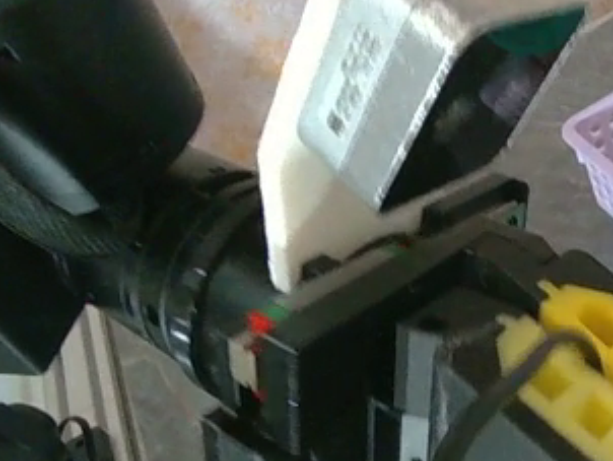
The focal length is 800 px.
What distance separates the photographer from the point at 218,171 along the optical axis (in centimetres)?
21.1

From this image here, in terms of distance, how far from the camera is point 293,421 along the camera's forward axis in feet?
0.48

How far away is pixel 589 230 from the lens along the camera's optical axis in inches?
22.62

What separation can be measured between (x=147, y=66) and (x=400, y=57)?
0.08 meters

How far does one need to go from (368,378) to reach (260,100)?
64.3 centimetres

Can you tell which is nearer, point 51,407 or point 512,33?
point 512,33

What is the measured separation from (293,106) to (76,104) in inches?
2.33

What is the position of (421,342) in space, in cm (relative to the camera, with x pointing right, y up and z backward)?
(2.2, -2.1, -14.9)

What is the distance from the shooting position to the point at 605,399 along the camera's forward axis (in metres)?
0.14

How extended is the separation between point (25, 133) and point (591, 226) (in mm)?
483

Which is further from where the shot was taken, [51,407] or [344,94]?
[51,407]

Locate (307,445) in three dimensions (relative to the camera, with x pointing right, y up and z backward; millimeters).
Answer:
(1, -41, -153)

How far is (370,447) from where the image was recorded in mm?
167

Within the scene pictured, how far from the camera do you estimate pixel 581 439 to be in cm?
13.1

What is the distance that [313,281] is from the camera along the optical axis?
15.8cm

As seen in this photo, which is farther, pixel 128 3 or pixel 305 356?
pixel 128 3

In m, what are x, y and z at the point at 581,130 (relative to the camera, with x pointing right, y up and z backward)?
(0.196, 0.071, -0.544)

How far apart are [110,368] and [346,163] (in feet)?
1.96

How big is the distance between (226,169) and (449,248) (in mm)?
69

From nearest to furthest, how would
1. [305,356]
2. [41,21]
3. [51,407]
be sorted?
[305,356] < [41,21] < [51,407]

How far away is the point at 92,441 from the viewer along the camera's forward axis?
614mm

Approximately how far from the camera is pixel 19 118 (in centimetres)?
17.8

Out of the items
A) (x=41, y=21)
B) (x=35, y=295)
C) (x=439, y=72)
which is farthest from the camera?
(x=35, y=295)
